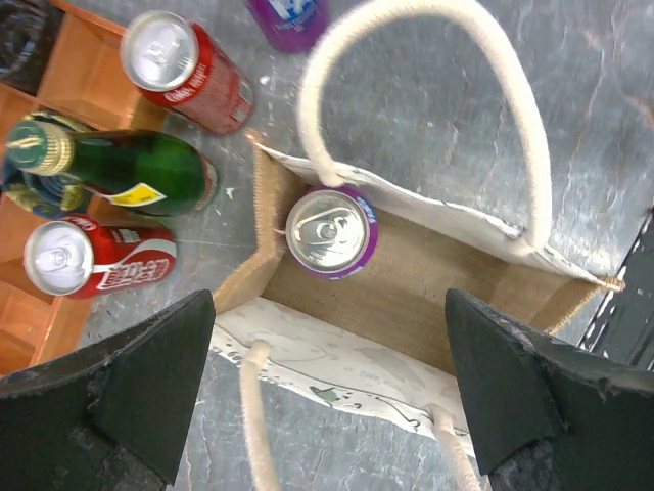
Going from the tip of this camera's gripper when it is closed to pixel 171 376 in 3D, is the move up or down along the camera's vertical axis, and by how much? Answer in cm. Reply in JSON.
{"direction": "down", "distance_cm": 1.7}

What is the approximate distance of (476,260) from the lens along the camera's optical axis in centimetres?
35.7

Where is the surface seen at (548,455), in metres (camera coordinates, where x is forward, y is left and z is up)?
(0.078, -0.042, -0.042)

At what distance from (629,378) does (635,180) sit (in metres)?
0.351

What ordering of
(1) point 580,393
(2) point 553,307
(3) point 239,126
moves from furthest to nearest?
1. (3) point 239,126
2. (2) point 553,307
3. (1) point 580,393

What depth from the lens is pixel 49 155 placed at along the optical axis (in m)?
0.208

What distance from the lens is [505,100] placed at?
0.351 metres

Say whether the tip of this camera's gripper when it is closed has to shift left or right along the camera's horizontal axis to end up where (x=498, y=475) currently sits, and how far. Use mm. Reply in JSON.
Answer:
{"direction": "right", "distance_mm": 45}

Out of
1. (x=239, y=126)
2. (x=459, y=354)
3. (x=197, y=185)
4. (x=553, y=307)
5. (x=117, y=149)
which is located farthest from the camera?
(x=239, y=126)

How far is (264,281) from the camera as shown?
33.6cm

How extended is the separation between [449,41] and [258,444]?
352 millimetres

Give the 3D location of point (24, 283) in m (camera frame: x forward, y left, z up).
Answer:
(0.378, 0.296, -0.037)

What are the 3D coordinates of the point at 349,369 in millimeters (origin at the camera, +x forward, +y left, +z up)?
(277, -12, -87)

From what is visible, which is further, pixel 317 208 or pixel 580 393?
pixel 317 208

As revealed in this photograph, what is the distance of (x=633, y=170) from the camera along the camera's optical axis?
1.117 ft

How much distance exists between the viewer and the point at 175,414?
0.112 m

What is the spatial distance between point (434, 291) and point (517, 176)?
4.94 inches

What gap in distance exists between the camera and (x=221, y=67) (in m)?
0.294

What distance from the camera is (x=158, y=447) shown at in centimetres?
10.2

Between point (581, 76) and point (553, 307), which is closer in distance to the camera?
point (553, 307)

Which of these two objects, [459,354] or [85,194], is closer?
[459,354]

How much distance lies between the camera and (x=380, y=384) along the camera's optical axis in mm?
267

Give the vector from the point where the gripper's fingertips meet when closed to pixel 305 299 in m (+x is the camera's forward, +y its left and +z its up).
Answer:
(0.229, 0.024, -0.032)

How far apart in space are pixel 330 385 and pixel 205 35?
0.829 feet

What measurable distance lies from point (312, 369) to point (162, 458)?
15.9cm

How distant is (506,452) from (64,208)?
36.3cm

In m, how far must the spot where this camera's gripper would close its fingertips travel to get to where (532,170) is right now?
0.103
